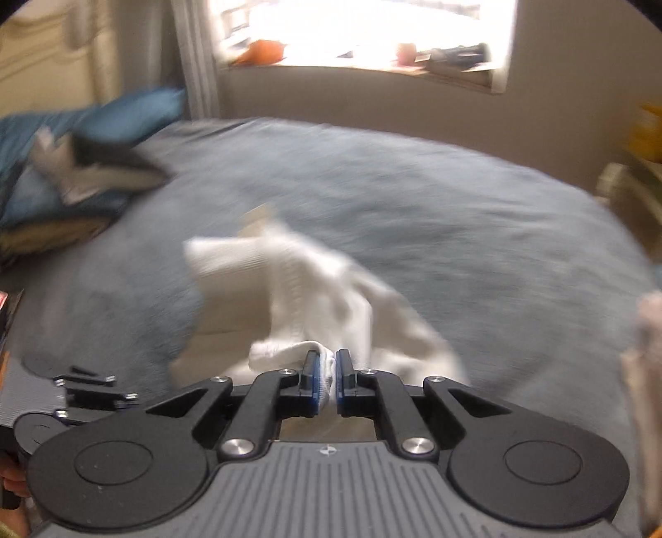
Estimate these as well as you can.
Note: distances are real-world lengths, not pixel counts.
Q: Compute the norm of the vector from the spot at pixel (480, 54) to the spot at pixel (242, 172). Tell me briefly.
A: Approximately 147.0cm.
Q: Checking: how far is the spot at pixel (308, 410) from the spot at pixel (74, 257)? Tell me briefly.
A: About 52.6cm apart.
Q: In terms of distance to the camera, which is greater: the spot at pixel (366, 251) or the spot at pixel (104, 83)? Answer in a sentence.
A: The spot at pixel (104, 83) lies farther out.
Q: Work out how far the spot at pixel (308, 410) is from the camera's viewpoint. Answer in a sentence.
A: I'd estimate 8.9cm.
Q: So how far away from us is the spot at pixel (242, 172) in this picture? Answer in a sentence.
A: I'd estimate 56.8cm.
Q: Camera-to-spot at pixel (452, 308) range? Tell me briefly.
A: Maybe 33.4cm.
